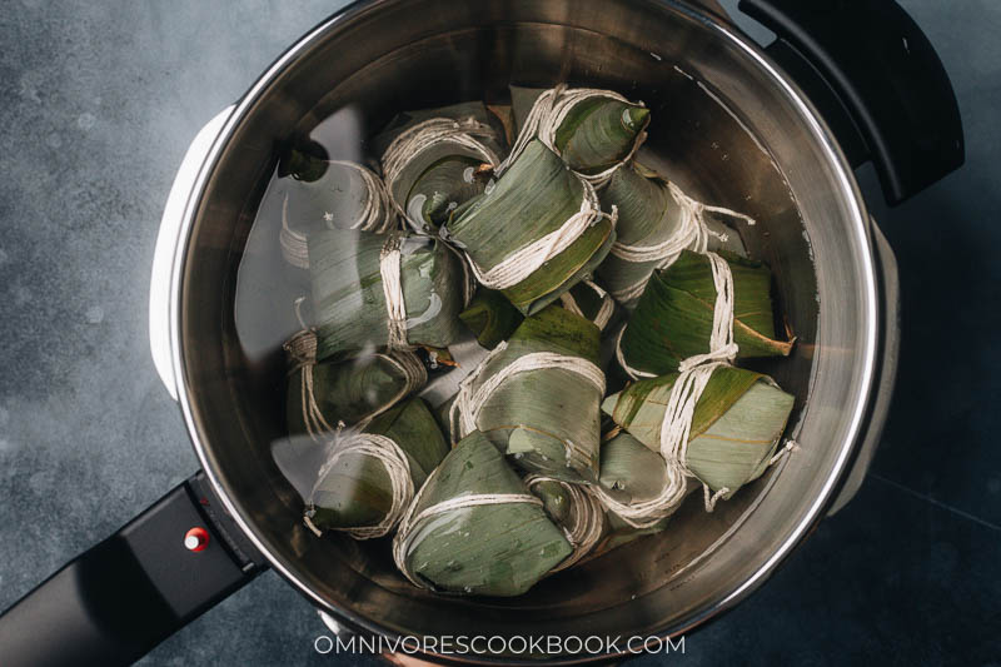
Measure the width of the bamboo leaf wrapper near column 717, row 423 from the image.
Answer:
4.6 cm
Before I go further, how long is the bamboo leaf wrapper near column 717, row 423?
Answer:
7.0 cm
I'd like the distance from the camera to the bamboo leaf wrapper near column 717, row 423.
Answer:
31.9 cm
